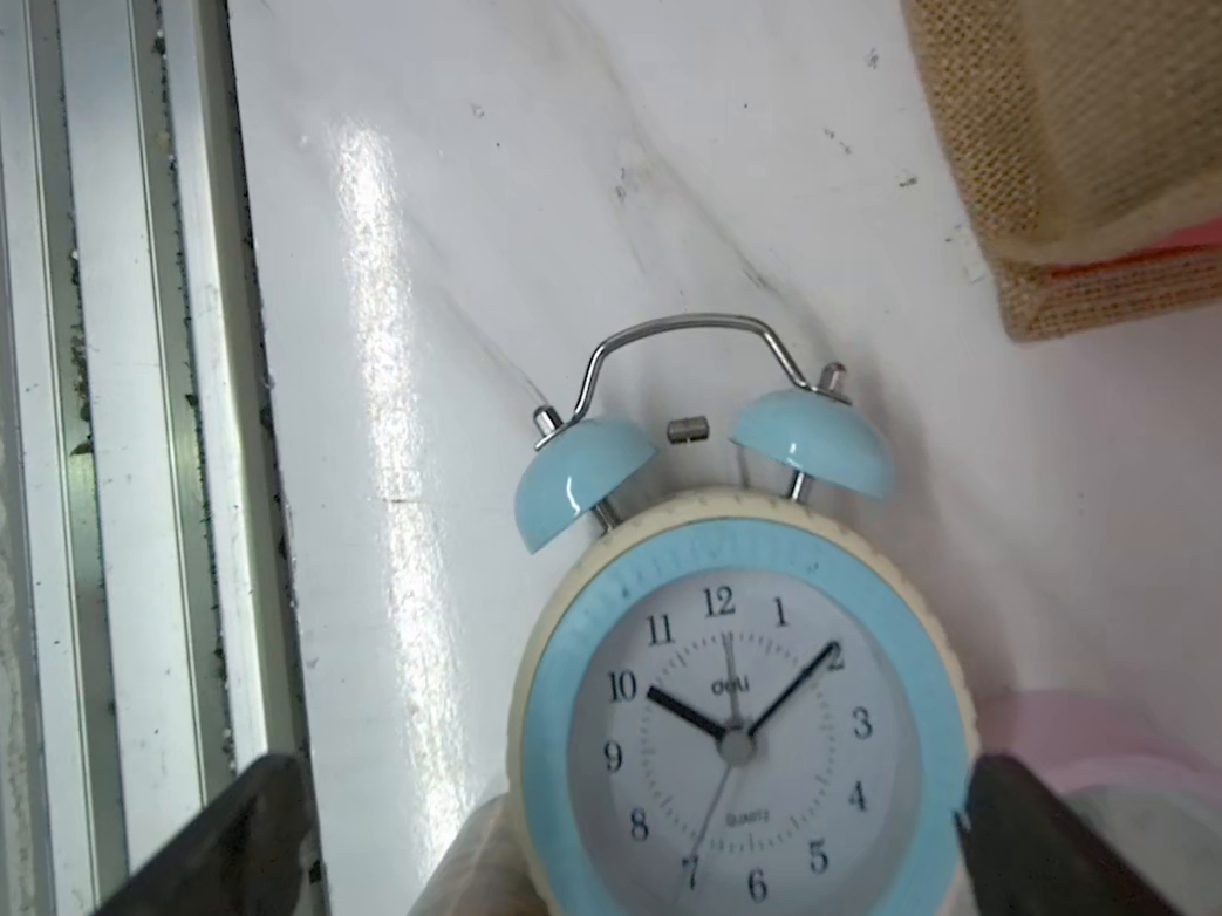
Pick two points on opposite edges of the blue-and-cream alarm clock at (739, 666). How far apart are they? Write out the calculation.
Real size ≈ 7.6 cm
Endpoints: (510, 728), (931, 616)
Size in pixels = sqrt((931 - 510)^2 + (728 - 616)^2) = 436 px
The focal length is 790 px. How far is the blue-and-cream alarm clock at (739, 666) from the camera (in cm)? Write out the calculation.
Distance = focal length * real size / size in pixels = 790 * 7.6 / 436 = 13.8 cm
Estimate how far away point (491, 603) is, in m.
0.194
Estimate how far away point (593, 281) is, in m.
0.200
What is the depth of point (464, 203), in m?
0.205
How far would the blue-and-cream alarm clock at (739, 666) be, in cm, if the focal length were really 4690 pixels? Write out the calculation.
Distance = focal length * real size / size in pixels = 4690 * 7.6 / 436 = 81.8 cm
